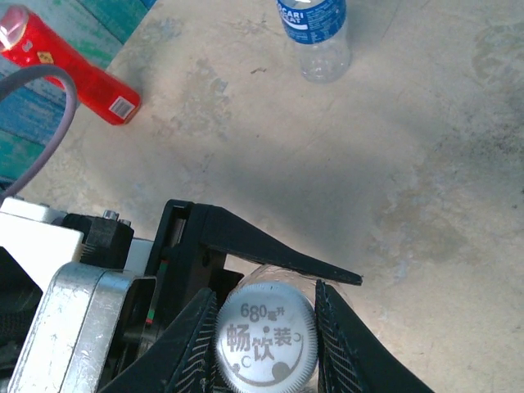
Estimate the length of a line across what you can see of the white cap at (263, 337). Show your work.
Real size ~ 2.6 cm
Opposite edges: (216, 337), (316, 337)
Size in the image = 316 - 216 = 100 px
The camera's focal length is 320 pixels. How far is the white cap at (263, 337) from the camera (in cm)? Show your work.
Depth = focal length * real size / size in the image = 320 * 2.6 / 100 = 8.3 cm
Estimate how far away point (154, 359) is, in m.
0.058
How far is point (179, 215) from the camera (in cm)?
15.5
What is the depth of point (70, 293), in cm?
9.8
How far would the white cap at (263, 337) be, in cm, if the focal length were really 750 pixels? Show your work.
Depth = focal length * real size / size in the image = 750 * 2.6 / 100 = 19.5 cm
